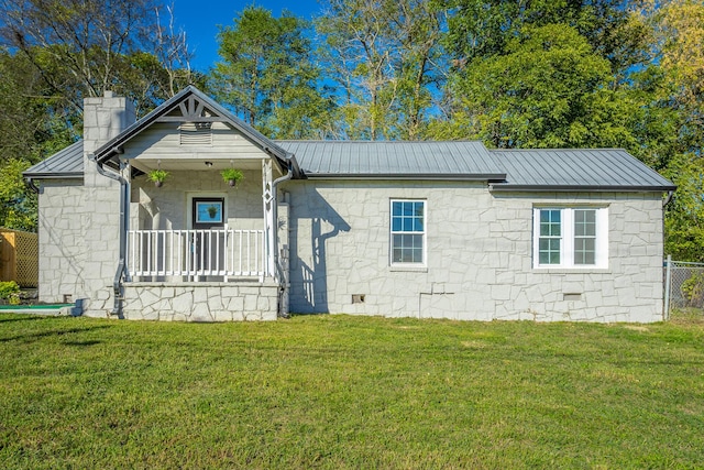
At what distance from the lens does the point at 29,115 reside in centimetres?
2114

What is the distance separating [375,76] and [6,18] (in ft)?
47.9

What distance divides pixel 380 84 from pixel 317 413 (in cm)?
1953

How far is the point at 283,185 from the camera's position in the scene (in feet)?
32.6

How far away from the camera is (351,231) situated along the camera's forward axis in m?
9.91

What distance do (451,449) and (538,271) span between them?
7021 millimetres

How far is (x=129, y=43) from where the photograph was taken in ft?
70.4

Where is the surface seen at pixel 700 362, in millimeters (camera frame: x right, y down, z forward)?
(4395, 1611, 6355)

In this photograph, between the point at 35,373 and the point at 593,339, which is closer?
the point at 35,373

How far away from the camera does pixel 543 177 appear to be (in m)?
10.1

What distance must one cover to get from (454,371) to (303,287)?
16.0ft

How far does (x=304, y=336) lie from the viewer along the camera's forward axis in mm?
7254

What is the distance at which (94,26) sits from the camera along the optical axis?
20.4 meters

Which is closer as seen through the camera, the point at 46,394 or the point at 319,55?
the point at 46,394

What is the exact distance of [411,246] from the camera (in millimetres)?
10023

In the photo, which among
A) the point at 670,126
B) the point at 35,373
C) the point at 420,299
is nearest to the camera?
the point at 35,373

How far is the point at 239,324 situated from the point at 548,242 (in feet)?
20.2

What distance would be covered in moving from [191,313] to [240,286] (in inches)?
37.4

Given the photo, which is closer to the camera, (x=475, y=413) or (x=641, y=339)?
(x=475, y=413)

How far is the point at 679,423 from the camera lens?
4.17 m

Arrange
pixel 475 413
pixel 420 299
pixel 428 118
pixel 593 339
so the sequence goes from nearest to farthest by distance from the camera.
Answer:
pixel 475 413 → pixel 593 339 → pixel 420 299 → pixel 428 118

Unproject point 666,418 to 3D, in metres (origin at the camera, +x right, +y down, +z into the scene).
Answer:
(2.65, 1.55, 4.25)

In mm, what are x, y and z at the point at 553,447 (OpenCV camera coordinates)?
(1442, 1516, 3596)
